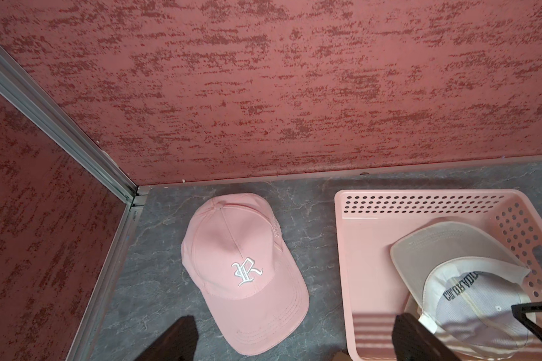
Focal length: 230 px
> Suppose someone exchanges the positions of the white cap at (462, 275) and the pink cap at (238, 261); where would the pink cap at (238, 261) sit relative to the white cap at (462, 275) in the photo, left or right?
right
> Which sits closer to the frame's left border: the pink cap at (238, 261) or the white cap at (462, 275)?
the pink cap
